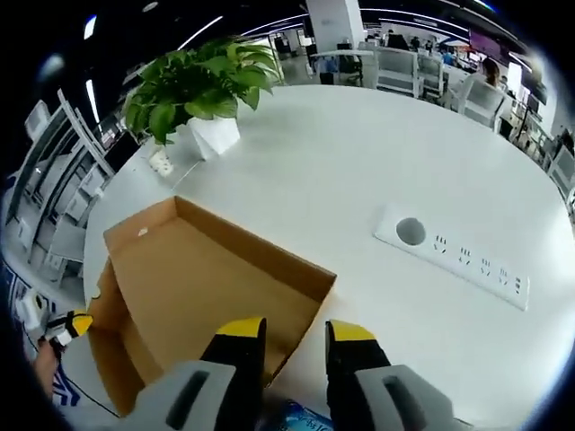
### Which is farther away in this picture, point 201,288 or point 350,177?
Farther: point 350,177

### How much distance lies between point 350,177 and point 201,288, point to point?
It comes to 263 mm.

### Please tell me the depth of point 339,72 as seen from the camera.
The camera is 2800 mm from point 339,72.

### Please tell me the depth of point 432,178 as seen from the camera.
About 250 mm from the camera.

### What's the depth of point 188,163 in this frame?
It's about 449 mm away.

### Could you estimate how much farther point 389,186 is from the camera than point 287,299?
Something like 69 mm.

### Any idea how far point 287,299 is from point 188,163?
The distance is about 473 mm.

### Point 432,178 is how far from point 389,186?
About 91 mm apart.

